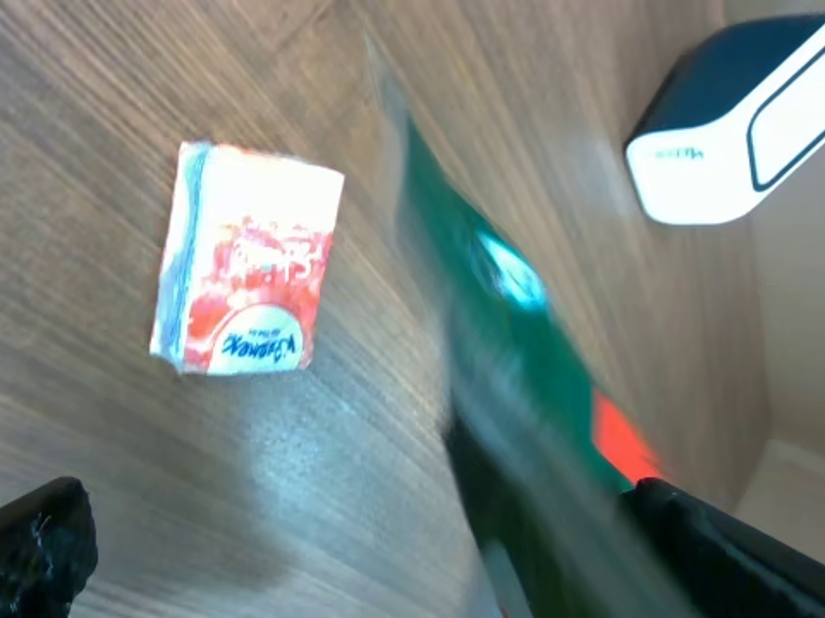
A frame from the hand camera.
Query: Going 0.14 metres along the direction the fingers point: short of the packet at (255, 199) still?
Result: No
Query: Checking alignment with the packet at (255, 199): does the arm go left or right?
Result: left
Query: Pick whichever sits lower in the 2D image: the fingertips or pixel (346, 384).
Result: The fingertips
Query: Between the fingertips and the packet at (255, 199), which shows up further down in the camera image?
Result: The fingertips
